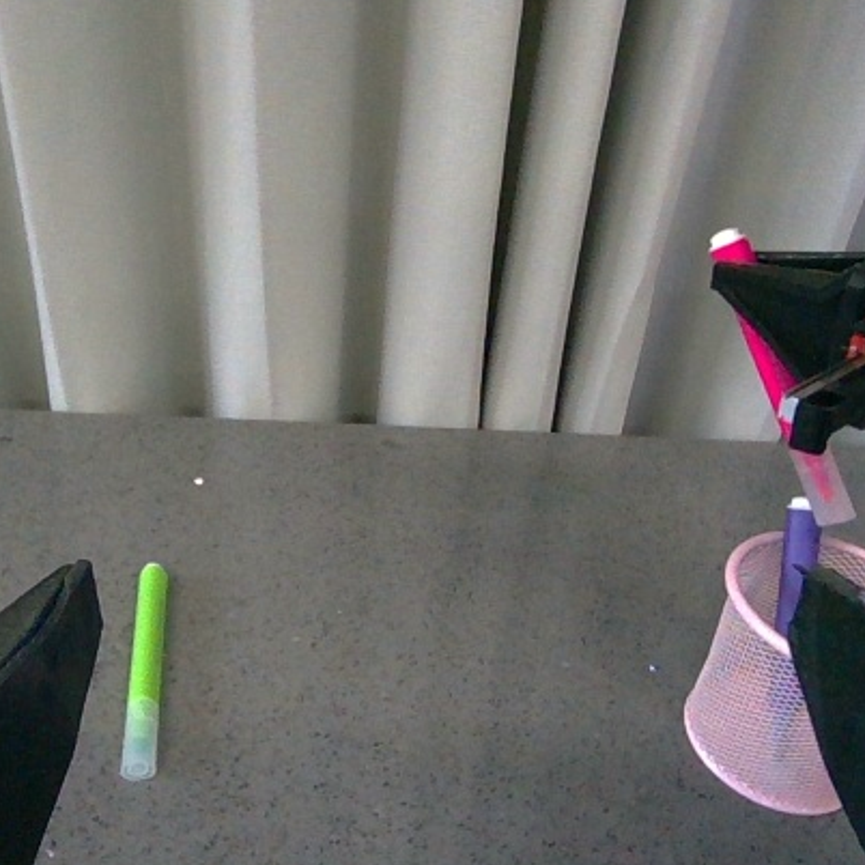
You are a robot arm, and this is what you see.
the purple pen at <801, 530> side relative to gripper (left/right) ... right
the pink pen at <730, 246> side relative to gripper (left/right) ... right
remaining fingertip advance to the purple pen at <801, 530> (m) ... 0.23
